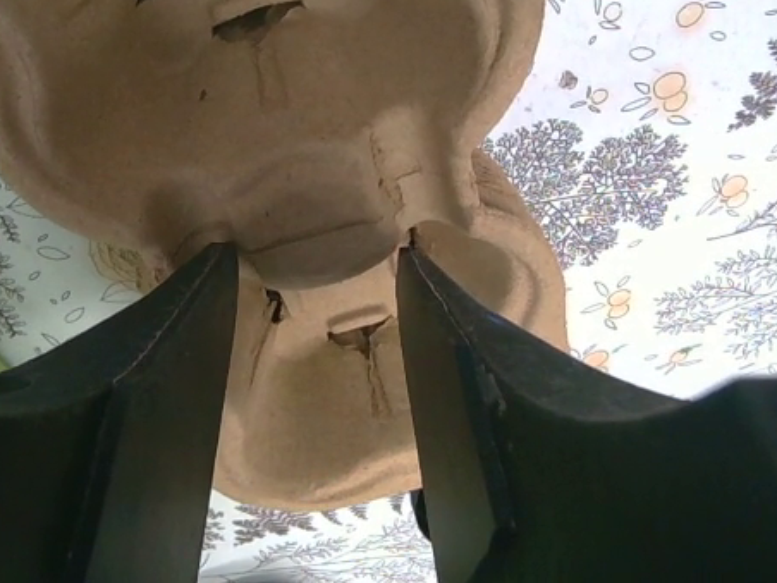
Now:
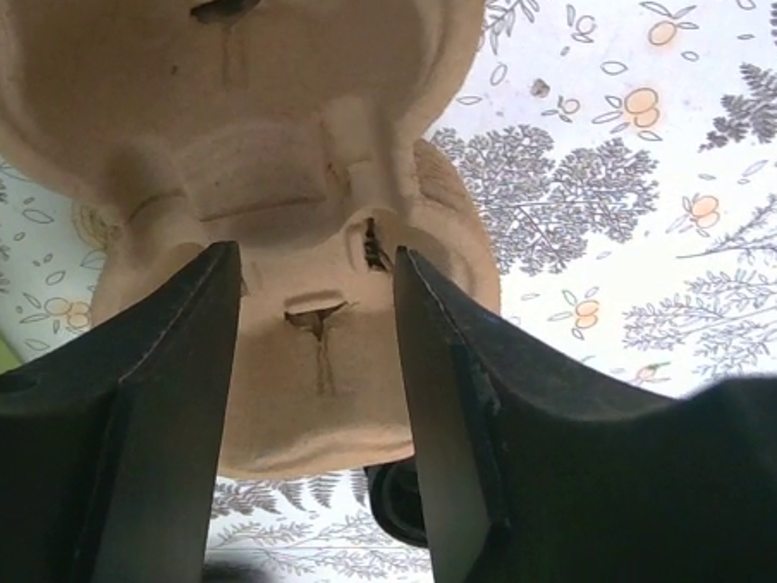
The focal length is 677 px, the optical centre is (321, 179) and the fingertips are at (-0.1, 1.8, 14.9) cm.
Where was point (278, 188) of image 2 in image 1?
[334, 212]
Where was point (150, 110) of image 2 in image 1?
[184, 141]
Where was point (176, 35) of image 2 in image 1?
[200, 57]
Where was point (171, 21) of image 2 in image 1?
[193, 42]
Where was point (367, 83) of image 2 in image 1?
[416, 91]
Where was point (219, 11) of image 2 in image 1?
[243, 26]
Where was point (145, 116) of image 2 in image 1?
[179, 147]
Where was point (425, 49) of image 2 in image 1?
[482, 50]
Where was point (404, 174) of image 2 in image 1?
[464, 184]
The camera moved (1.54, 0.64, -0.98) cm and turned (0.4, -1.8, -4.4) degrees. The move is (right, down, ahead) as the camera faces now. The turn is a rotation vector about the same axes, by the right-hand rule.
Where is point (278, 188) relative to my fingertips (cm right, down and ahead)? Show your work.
Match in image 1: (334, 212)
Lens distortion: small
With the camera's turn undone = (334, 212) rotated by (-0.4, 1.8, 4.4) degrees = (353, 218)
Disparity in x = 353 - 278 = 75 px
Pixels from centre = 353 - 321 = 32 px
Depth = (focal length * move right - pixels from centre * move ahead) / disparity = (677 * 1.54 - 32 * (-0.98)) / 75 = (1042.58 - (-31.36)) / 75 = 1073.94 / 75 = 14.3 cm
Right of the camera = (x - centre x) * depth / focal length = (278 - 321) * 14.3 / 677 = -0.9 cm
Down from the camera = (y - centre y) * depth / focal length = (188 - 179) * 14.3 / 677 = 0.2 cm
From the fingertips = (right, down, depth) - fingertips = (-0.9, 0.2, 14.3) - (-0.1, 1.8, 14.9) = (-0.8, -1.6, -0.6) cm
Would the fingertips close on that exact spot? maybe
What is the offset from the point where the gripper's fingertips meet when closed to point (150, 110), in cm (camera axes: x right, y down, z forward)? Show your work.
Match in image 1: (184, 141)
Lens distortion: small
With the camera's turn undone = (184, 141) rotated by (-0.4, 1.8, 4.4) degrees = (209, 136)
Disparity in x = 209 - 150 = 59 px
Pixels from centre = 209 - 321 = -112 px
Depth = (focal length * move right - pixels from centre * move ahead) / disparity = (677 * 1.54 - (-112) * (-0.98)) / 59 = (1042.58 - 109.76) / 59 = 932.82 / 59 = 15.8 cm
Right of the camera = (x - centre x) * depth / focal length = (150 - 321) * 15.8 / 677 = -4.0 cm
Down from the camera = (y - centre y) * depth / focal length = (110 - 179) * 15.8 / 677 = -1.6 cm
From the fingertips = (right, down, depth) - fingertips = (-4.0, -1.6, 15.8) - (-0.1, 1.8, 14.9) = (-3.9, -3.4, 0.9) cm
Would the fingertips close on that exact spot? no
